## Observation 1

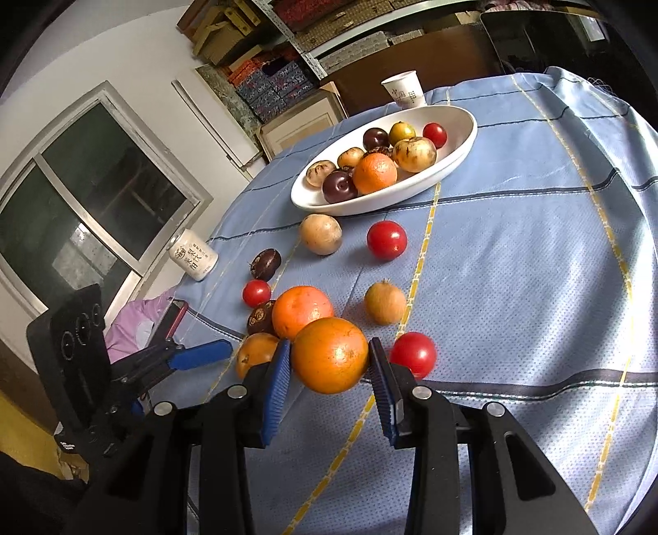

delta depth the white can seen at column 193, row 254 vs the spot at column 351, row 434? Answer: Approximately 0.26 m.
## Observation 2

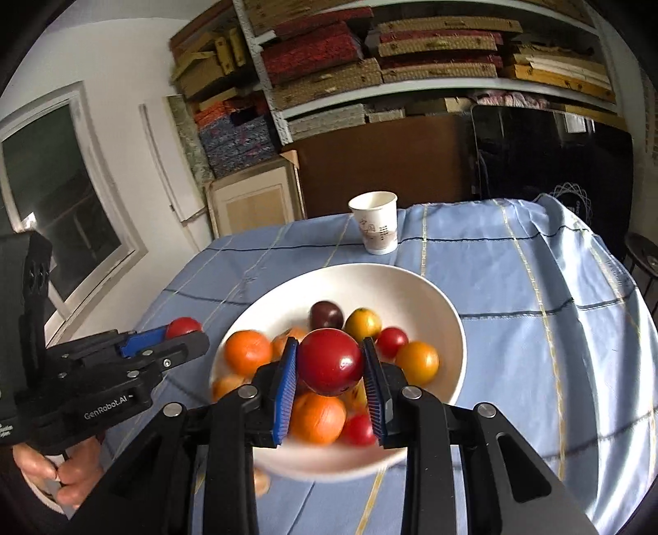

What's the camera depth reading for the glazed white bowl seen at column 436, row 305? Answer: Approximately 0.24 m.
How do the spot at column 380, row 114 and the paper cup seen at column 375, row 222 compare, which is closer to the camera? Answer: The paper cup seen at column 375, row 222.
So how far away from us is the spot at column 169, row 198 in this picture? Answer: Approximately 1.22 m.
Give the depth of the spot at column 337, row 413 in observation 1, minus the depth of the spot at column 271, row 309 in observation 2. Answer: -0.17 m.
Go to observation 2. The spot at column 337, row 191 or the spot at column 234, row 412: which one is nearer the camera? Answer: The spot at column 234, row 412.
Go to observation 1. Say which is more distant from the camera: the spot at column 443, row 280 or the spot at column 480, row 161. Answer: The spot at column 480, row 161.
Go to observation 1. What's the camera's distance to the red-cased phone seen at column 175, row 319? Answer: Approximately 0.38 m.
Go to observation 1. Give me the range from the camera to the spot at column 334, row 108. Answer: Approximately 1.13 m.
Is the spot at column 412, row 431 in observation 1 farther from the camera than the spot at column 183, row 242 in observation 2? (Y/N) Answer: N.
